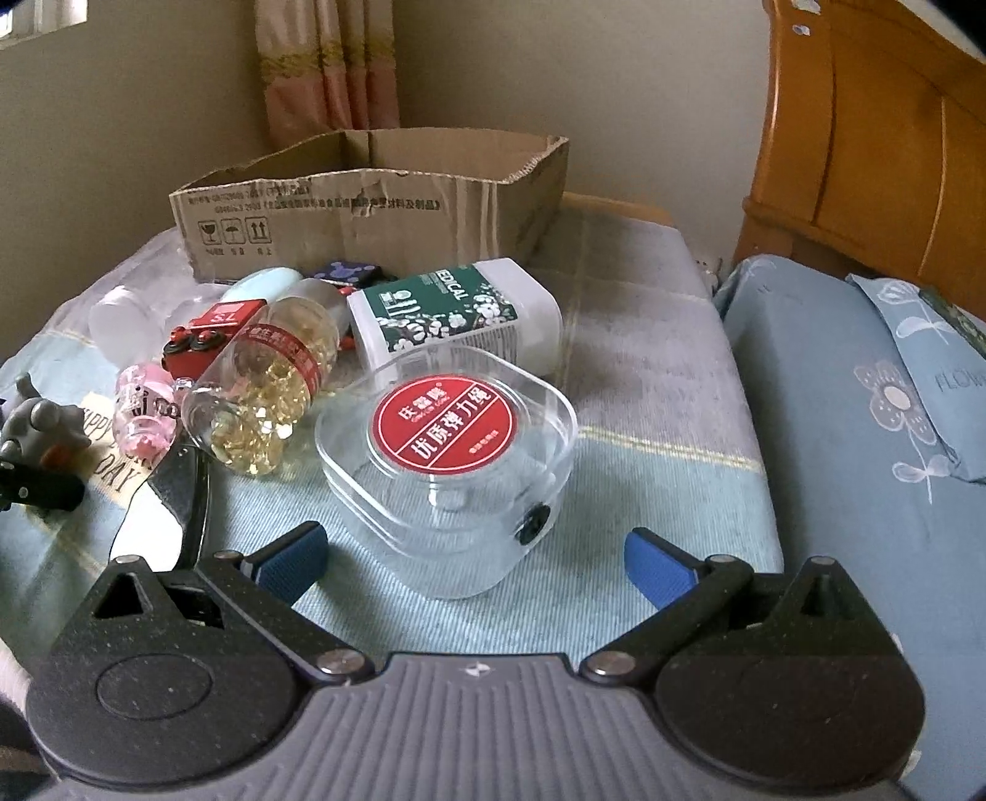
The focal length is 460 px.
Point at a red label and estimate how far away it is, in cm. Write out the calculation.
Pixel: (436, 424)
Edges: (371, 425), (516, 425)
Span in pixels = 516 - 371 = 145 px
True span ≈ 4.4 cm
Depth = focal length × true span / span in pixels = 460 × 4.4 / 145 = 14.0 cm
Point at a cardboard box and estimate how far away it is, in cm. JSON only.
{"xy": [408, 201], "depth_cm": 22.3}
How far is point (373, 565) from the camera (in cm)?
14.7
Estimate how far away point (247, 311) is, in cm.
21.2
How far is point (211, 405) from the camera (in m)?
0.153
